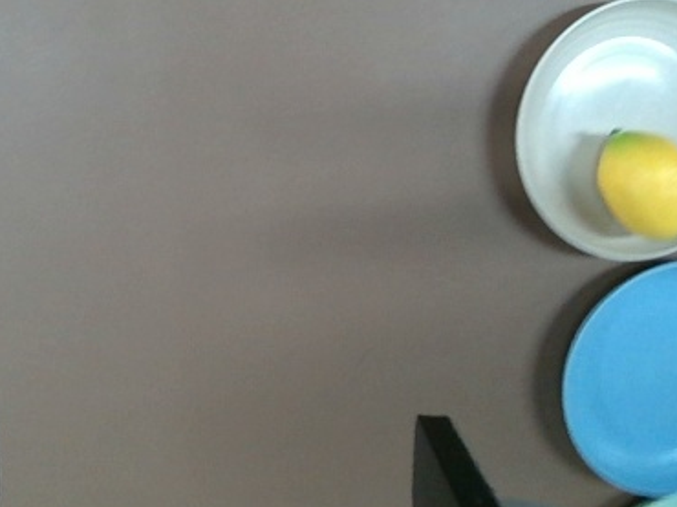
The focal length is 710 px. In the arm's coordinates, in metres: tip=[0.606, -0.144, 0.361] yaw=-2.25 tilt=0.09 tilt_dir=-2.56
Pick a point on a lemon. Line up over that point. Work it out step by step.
Lemon: pixel (654, 191)
Where the gripper would land: (193, 208)
Gap right in the image ≈ 0.323 m
Gap up in the image ≈ 0.010 m
Image right, in the arm's axes = (cos(yaw), sin(yaw)) = (cos(-2.25), sin(-2.25)) = (-0.628, -0.778)
Image up, in the arm's axes = (-sin(yaw), cos(yaw)) = (0.778, -0.628)
Move = gap right × image right + gap up × image up = 0.323 × (-0.628, -0.778) + 0.010 × (0.778, -0.628) = (-0.195, -0.258) m
Target = tip + move = (0.606, -0.144) + (-0.195, -0.258) = (0.411, -0.402) m
Distance to move = √((-0.195)² + (-0.258)²) = 0.323 m
Already lined up (within 0.02 m)? 0.323 ≥ 0.02, so no
